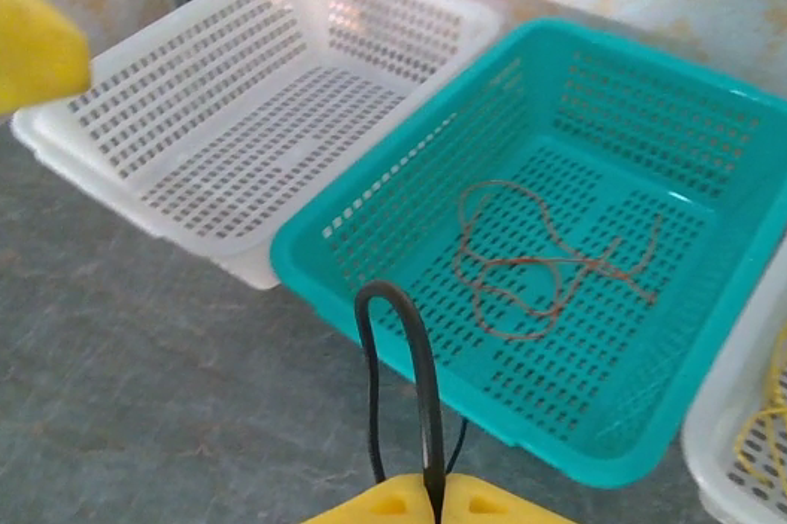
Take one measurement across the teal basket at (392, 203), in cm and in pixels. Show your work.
True size ~ 26.0 cm
Opposite edges: (391, 135), (735, 319)
Size in pixels = sqrt((735 - 391)**2 + (319 - 135)**2) = 390 px
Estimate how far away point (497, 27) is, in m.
0.508
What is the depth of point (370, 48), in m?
0.622
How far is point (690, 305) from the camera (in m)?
0.402
